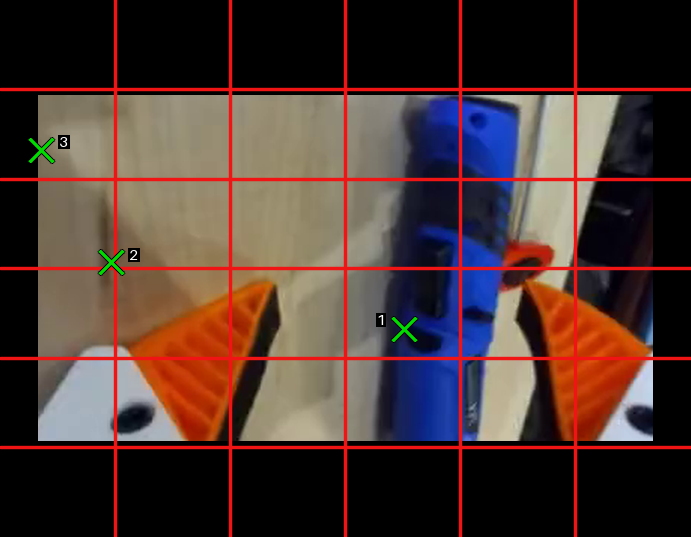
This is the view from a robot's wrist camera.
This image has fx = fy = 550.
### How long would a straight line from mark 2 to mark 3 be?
around 3.5 centimetres

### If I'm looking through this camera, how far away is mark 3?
around 13.5 centimetres

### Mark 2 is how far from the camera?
around 15.7 centimetres

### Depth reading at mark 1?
around 22.9 centimetres

